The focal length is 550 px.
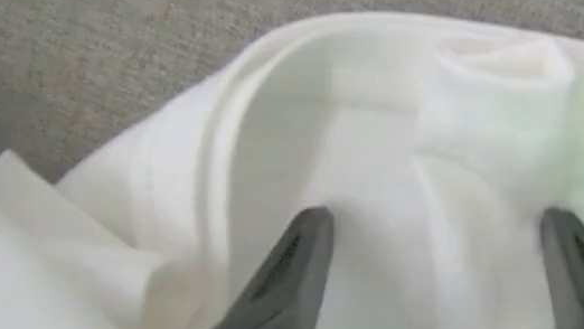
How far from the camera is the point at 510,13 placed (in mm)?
106

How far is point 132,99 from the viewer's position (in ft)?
0.421

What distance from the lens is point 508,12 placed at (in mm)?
106

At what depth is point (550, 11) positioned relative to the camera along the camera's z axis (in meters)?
0.104

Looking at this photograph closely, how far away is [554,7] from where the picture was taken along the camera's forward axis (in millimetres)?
104

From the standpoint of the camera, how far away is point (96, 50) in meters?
0.129

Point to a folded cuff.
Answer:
(509, 77)
